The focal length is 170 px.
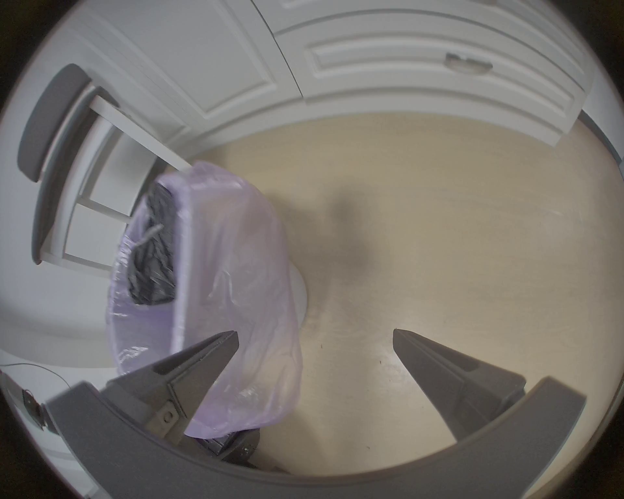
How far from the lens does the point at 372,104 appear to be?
340 millimetres

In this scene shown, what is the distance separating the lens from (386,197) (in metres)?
0.299

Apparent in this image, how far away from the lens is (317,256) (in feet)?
1.037

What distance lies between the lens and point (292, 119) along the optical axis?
1.436 ft

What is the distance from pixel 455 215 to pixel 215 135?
0.791m

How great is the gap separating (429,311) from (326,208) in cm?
26.4

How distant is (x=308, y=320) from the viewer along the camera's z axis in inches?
11.37

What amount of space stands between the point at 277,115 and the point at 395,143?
0.358m

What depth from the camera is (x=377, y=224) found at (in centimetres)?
29.2

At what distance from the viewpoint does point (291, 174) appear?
39.8 centimetres

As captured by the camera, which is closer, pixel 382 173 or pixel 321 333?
pixel 321 333

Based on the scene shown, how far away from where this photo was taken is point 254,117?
43.8 centimetres

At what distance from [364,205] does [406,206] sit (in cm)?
7.9

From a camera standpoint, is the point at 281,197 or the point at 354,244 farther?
the point at 281,197

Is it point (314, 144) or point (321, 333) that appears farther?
point (314, 144)

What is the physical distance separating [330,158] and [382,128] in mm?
159

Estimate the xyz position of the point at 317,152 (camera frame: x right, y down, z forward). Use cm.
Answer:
(1.3, -24.4, 39.0)

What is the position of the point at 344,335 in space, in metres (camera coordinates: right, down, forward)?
(0.054, 0.143, 0.261)

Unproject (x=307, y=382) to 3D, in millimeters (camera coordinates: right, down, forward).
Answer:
(-7, 237, 253)

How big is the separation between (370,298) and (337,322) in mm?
69

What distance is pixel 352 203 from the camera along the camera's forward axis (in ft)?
1.050
